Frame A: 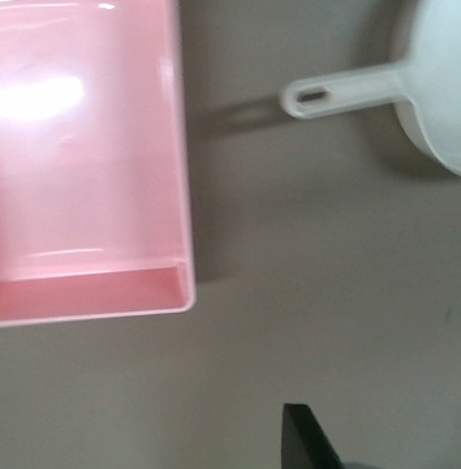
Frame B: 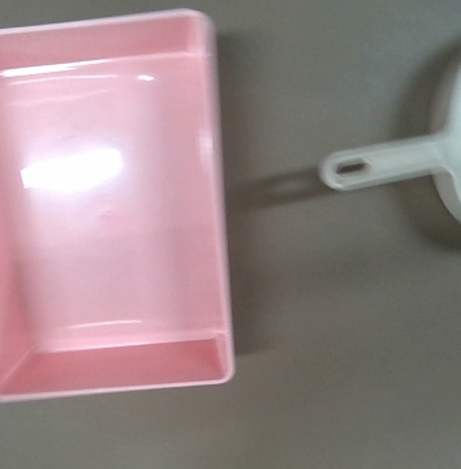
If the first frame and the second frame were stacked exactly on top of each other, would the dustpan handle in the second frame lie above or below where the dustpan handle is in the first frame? below
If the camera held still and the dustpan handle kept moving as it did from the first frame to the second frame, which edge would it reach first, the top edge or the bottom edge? the bottom edge
